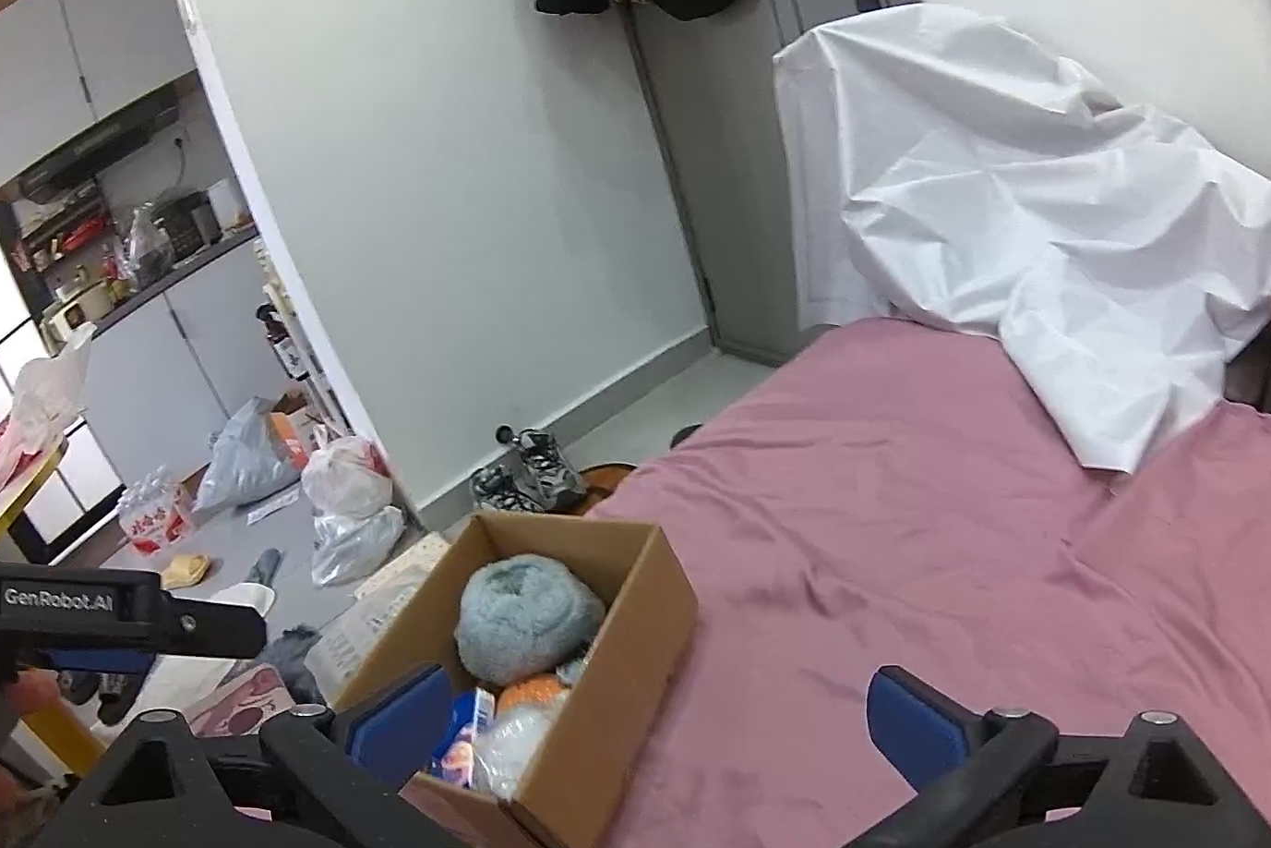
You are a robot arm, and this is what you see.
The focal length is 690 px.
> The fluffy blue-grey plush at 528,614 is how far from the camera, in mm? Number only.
420
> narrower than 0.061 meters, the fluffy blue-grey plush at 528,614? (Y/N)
N
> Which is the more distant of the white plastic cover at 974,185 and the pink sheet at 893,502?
white plastic cover
